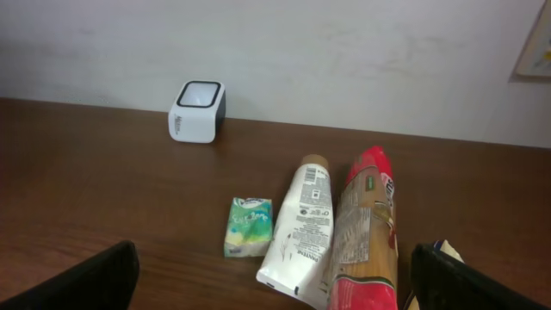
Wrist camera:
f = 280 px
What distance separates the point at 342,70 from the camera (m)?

I'd say 0.559 m.

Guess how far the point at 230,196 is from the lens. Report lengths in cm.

The camera is 40.0 cm from the point at 230,196.

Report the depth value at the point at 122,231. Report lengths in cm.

That's 33.4 cm.

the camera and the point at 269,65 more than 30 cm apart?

yes

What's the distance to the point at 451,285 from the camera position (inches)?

It's about 2.9 in away.

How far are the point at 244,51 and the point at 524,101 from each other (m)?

Around 0.547 m.

